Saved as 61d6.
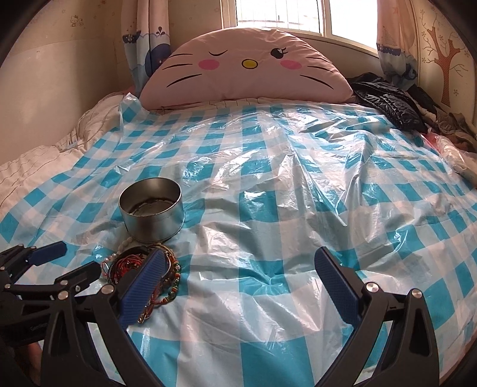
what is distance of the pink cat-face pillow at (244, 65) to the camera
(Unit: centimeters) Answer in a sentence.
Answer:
In camera coordinates, the pink cat-face pillow at (244, 65) has a depth of 69.0 centimeters.
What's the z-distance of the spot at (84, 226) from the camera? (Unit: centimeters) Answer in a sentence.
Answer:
From the viewpoint of this photo, the spot at (84, 226) is 25.3 centimeters away.
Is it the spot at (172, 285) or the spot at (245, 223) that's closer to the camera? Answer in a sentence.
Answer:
Comparing the spot at (172, 285) with the spot at (245, 223), the nearer to the camera is the spot at (172, 285).
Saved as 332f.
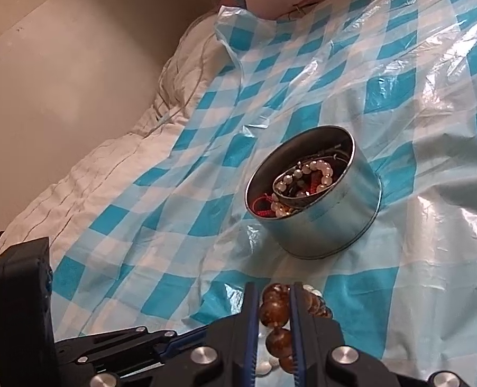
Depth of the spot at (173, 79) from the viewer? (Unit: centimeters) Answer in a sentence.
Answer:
The spot at (173, 79) appears at a camera distance of 88.5 centimeters.
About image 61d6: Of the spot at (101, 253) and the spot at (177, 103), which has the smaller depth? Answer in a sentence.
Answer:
Of the two, the spot at (101, 253) and the spot at (177, 103), the one nearest the camera is the spot at (101, 253).
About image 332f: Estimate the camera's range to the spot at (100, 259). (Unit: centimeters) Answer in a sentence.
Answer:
The range from the camera to the spot at (100, 259) is 41.0 centimeters.
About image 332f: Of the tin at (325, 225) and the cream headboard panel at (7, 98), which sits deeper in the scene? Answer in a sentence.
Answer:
Ranking the tin at (325, 225) and the cream headboard panel at (7, 98) by depth, the farther comes out as the cream headboard panel.
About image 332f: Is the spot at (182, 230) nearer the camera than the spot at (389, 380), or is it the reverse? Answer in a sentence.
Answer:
In the comparison between the spot at (182, 230) and the spot at (389, 380), the closer to the camera is the spot at (389, 380).
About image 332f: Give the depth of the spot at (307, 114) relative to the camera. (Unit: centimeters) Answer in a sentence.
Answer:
In camera coordinates, the spot at (307, 114) has a depth of 36.4 centimeters.
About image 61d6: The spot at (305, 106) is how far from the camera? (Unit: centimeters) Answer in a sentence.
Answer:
The distance from the camera to the spot at (305, 106) is 68.5 centimeters.
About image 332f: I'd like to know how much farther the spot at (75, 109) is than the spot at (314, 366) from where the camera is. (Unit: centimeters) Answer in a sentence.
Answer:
The camera's distance to the spot at (75, 109) is greater than its distance to the spot at (314, 366) by 78.0 centimeters.
